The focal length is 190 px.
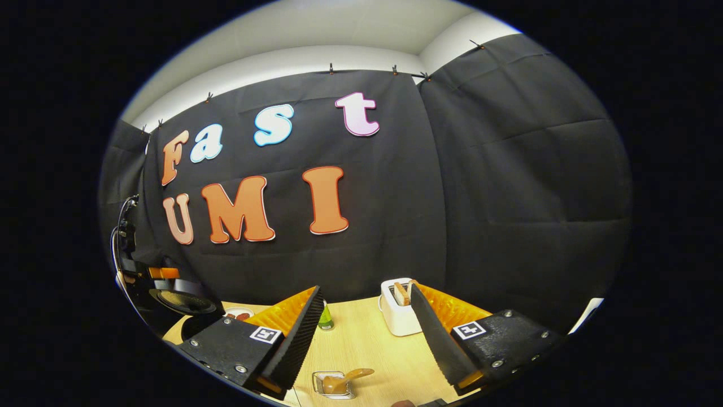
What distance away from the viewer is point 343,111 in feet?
2.385

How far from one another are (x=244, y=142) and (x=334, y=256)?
72.1 cm

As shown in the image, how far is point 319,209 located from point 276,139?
1.314 ft

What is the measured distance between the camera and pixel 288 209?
2.302ft

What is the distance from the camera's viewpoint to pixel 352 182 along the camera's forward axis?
753 mm

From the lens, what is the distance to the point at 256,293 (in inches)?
26.95

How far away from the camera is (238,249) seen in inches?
25.96

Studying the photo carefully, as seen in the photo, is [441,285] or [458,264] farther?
[441,285]

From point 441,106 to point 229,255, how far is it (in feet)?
4.460

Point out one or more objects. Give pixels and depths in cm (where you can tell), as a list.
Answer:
- small clear dish (333, 385)
- white toaster (399, 307): 42.1 cm

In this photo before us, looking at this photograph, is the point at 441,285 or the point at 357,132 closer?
the point at 357,132

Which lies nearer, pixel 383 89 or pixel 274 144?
pixel 274 144

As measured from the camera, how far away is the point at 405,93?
0.791m

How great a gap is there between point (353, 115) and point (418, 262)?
0.857 meters

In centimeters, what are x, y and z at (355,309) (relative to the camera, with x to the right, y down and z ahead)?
(-3.1, 48.8, 65.2)

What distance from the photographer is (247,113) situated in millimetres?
626

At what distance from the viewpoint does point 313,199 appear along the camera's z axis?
0.722 meters

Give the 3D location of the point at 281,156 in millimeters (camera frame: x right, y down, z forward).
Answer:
(-347, -247, 680)
